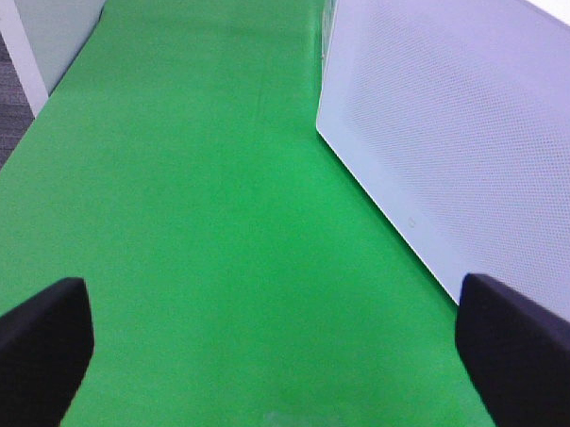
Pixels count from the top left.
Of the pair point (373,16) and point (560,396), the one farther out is point (373,16).
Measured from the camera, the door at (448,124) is 34.0cm away.
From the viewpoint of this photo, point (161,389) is 35.9cm away.
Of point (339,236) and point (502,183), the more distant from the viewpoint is point (339,236).
